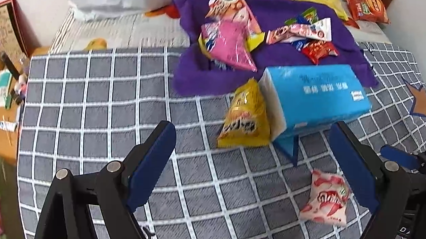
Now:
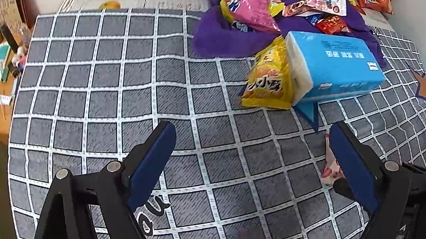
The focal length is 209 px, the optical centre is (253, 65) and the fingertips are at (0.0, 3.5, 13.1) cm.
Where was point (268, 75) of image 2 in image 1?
[242, 117]
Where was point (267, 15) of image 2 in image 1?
[243, 53]
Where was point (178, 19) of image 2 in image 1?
[160, 58]
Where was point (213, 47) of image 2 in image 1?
[192, 87]
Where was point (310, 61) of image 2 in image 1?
[285, 101]
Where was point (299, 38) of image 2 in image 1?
[276, 76]
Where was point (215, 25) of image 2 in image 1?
[192, 65]
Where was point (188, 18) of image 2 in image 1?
[169, 56]
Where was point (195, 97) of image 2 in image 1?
[175, 137]
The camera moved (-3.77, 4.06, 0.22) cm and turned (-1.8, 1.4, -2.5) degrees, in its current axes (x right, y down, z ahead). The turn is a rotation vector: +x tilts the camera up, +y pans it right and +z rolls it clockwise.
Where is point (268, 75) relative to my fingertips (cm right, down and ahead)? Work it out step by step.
Match in image 1: (242, 117)
Lens distortion: small
Without the rotation = (242, 117) rotated by (1.8, -1.4, 2.5) degrees = (235, 110)
Disparity in y = 110 - 75 = 35 px
Pixels from centre = 110 - 65 = 45 px
Depth = (focal length · move down - pixels from centre · move ahead) / disparity = (209 · 4.06 - 45 · 0.22) / 35 = (848.54 - 9.9) / 35 = 838.64 / 35 = 24.0 cm
Right of the camera = (x - centre x) · depth / focal length = (268 - 253) · 24.0 / 209 = 1.7 cm
Down from the camera = (y - centre y) · depth / focal length = (75 - 65) · 24.0 / 209 = 1.1 cm
Offset = (right, down, depth) - fingertips = (1.7, 1.1, 24.0) - (0.0, 3.5, 13.1) = (1.7, -2.4, 10.9) cm
Is that point where the fingertips would close? no
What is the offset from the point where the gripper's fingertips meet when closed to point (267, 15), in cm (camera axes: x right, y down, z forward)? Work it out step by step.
Match in image 1: (243, 53)
Lens distortion: small
Without the rotation = (243, 53) rotated by (1.8, -1.4, 2.5) degrees = (239, 46)
Disparity in y = 46 - 15 = 31 px
Pixels from centre = 46 - 65 = -19 px
Depth = (focal length · move down - pixels from centre · move ahead) / disparity = (209 · 4.06 - (-19) · 0.22) / 31 = (848.54 - (-4.18)) / 31 = 852.72 / 31 = 27.5 cm
Right of the camera = (x - centre x) · depth / focal length = (267 - 253) · 27.5 / 209 = 1.8 cm
Down from the camera = (y - centre y) · depth / focal length = (15 - 65) · 27.5 / 209 = -6.6 cm
Offset = (right, down, depth) - fingertips = (1.8, -6.6, 27.5) - (0.0, 3.5, 13.1) = (1.8, -10.1, 14.4) cm
Is that point where the fingertips would close? no
